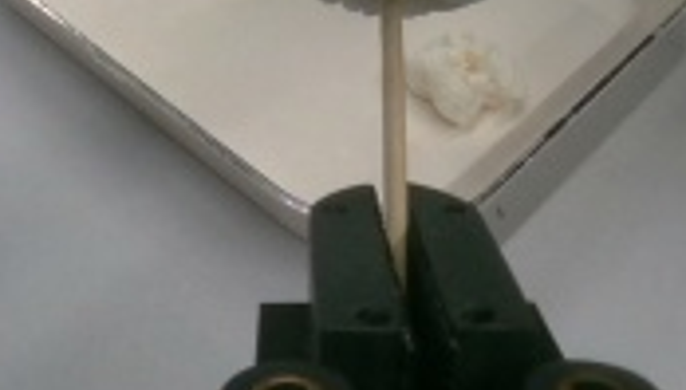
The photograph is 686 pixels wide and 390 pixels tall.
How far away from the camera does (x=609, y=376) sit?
71mm

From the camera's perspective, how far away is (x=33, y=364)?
0.483ft

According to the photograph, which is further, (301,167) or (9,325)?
(301,167)

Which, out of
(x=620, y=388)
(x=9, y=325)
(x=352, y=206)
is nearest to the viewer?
(x=620, y=388)

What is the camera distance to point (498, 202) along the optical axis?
0.18 metres

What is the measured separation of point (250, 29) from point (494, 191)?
0.08 m

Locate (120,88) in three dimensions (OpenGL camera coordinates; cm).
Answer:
(-4.7, 2.3, -17.9)

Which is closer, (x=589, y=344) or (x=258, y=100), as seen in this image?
(x=589, y=344)

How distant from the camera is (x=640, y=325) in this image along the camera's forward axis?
0.572 ft

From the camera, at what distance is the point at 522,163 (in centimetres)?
17.2

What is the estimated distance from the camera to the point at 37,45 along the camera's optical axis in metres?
0.20

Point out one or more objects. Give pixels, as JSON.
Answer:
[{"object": "thin wooden skewer", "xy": [392, 124]}]

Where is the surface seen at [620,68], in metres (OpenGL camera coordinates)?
(0.062, 0.028, -0.197)

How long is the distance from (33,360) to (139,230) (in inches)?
1.35

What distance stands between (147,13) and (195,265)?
0.07 metres

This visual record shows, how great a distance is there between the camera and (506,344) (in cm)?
7.5

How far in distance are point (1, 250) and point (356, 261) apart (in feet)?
0.33

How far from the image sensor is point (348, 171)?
0.19 m
